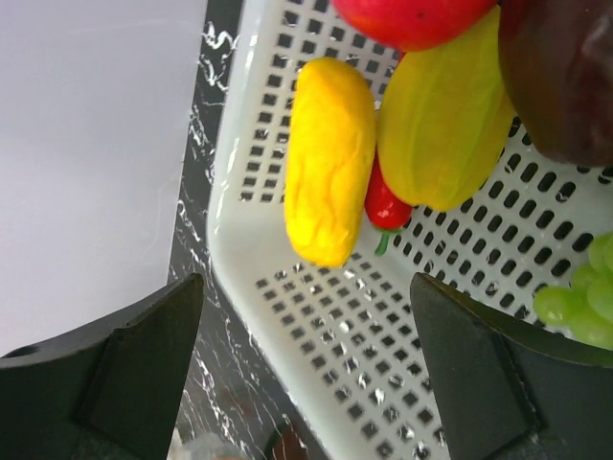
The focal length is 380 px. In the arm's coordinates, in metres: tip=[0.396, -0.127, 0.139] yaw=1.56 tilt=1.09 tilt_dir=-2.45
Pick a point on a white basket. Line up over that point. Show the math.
White basket: at (384, 374)
Where the gripper would land: (460, 250)
Error right in the picture ≈ -0.005 m
Error up in the picture ≈ -0.059 m
Picture right, in the arm's axes = (cos(yaw), sin(yaw)) = (cos(1.56), sin(1.56)) = (0.011, 1.000)
Picture up, in the arm's axes = (-sin(yaw), cos(yaw)) = (-1.000, 0.011)
Move = error right · picture right + error up · picture up = -0.005 · (0.011, 1.000) + (-0.059) · (-1.000, 0.011) = (0.059, -0.006) m
Goal = tip + move = (0.396, -0.127) + (0.059, -0.006) = (0.455, -0.133) m
Length of the move = √(0.059² + (-0.006)²) = 0.059 m
Already lined up (within 0.02 m)? 0.059 ≥ 0.02, so no
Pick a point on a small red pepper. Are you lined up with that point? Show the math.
Small red pepper: at (386, 203)
Where the gripper would land: (460, 250)
Error right in the picture ≈ -0.027 m
Error up in the picture ≈ 0.029 m
Picture right, in the arm's axes = (cos(yaw), sin(yaw)) = (cos(1.56), sin(1.56)) = (0.011, 1.000)
Picture up, in the arm's axes = (-sin(yaw), cos(yaw)) = (-1.000, 0.011)
Move = error right · picture right + error up · picture up = -0.027 · (0.011, 1.000) + 0.029 · (-1.000, 0.011) = (-0.029, -0.027) m
Goal = tip + move = (0.396, -0.127) + (-0.029, -0.027) = (0.367, -0.154) m
Length of the move = √((-0.029)² + (-0.027)²) = 0.040 m
Lined up (within 0.02 m)? 0.040 ≥ 0.02, so no
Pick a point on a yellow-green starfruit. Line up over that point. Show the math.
Yellow-green starfruit: at (444, 115)
Where the gripper would land: (460, 250)
Error right in the picture ≈ 0.019 m, after correcting for the viewing angle (in raw pixels, the point is left of the landing spot)
Error up in the picture ≈ 0.069 m
Picture right, in the arm's axes = (cos(yaw), sin(yaw)) = (cos(1.56), sin(1.56)) = (0.011, 1.000)
Picture up, in the arm's axes = (-sin(yaw), cos(yaw)) = (-1.000, 0.011)
Move = error right · picture right + error up · picture up = 0.019 · (0.011, 1.000) + 0.069 · (-1.000, 0.011) = (-0.069, 0.020) m
Goal = tip + move = (0.396, -0.127) + (-0.069, 0.020) = (0.327, -0.107) m
Length of the move = √((-0.069)² + 0.020²) = 0.072 m
Already lined up (within 0.02 m)? 0.072 ≥ 0.02, so no
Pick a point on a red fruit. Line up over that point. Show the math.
Red fruit: at (412, 14)
Where the gripper would land: (460, 250)
Error right in the picture ≈ 0.024 m, after correcting for the viewing angle (in raw pixels, the point is left of the landing spot)
Error up in the picture ≈ 0.101 m
Picture right, in the arm's axes = (cos(yaw), sin(yaw)) = (cos(1.56), sin(1.56)) = (0.011, 1.000)
Picture up, in the arm's axes = (-sin(yaw), cos(yaw)) = (-1.000, 0.011)
Move = error right · picture right + error up · picture up = 0.024 · (0.011, 1.000) + 0.101 · (-1.000, 0.011) = (-0.101, 0.025) m
Goal = tip + move = (0.396, -0.127) + (-0.101, 0.025) = (0.295, -0.102) m
Length of the move = √((-0.101)² + 0.025²) = 0.104 m
Already lined up (within 0.02 m)? 0.104 ≥ 0.02, so no
